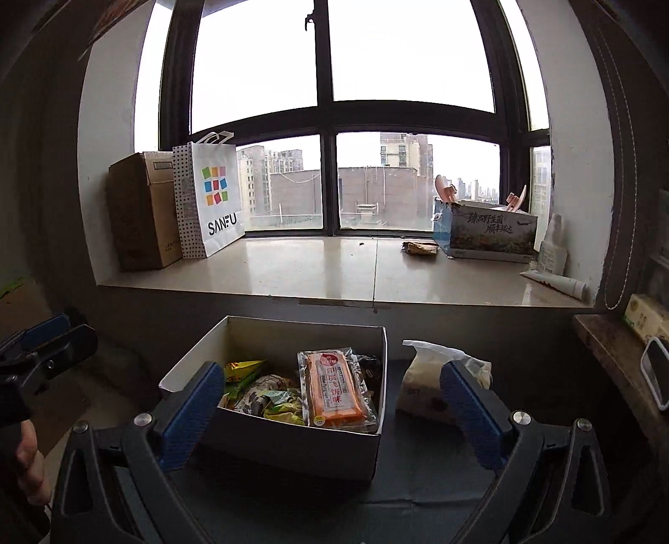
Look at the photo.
Work out how far the orange pack @ column 335, row 390 is from the camera's viewpoint. Answer: 306 mm
What's the distance to the spot at pixel column 303, row 193 from the camera position? Answer: 1019 mm
i need the depth for the spot at pixel column 192, row 132 Answer: 985 mm
So which is further, the spot at pixel column 466, row 100 or the spot at pixel column 184, row 325? Answer: the spot at pixel column 466, row 100
Tell me the distance between the spot at pixel column 184, row 325 and the spot at pixel column 366, row 295. Answer: 461 mm
